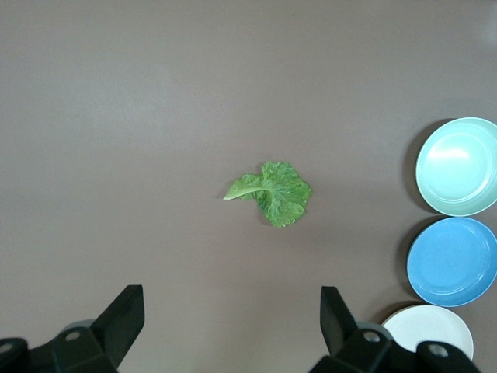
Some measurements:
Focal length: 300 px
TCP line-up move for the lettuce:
6.4 centimetres to the right / 2.4 centimetres up.
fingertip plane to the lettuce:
43.8 centimetres.
